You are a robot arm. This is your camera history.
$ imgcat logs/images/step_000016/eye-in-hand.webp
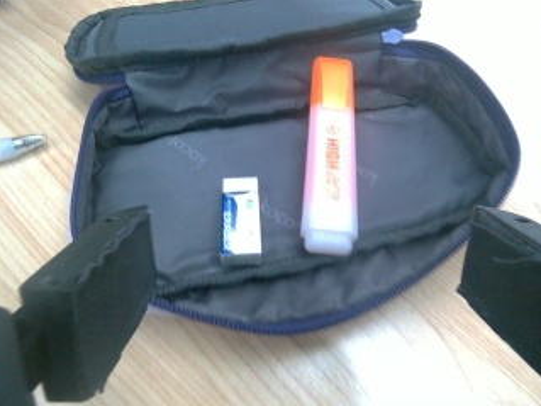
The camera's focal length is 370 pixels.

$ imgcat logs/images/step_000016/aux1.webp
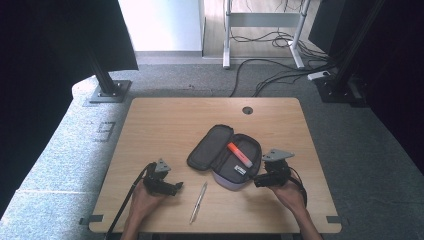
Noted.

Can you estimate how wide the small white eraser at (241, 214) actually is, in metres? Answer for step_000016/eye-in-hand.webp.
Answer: 0.017 meters.
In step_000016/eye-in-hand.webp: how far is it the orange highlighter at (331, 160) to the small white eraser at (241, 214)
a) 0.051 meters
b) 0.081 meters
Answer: a) 0.051 meters
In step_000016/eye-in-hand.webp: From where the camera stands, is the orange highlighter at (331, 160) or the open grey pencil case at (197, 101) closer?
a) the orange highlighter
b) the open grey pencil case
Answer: a) the orange highlighter
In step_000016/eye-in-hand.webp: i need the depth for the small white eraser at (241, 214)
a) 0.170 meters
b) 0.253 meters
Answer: a) 0.170 meters
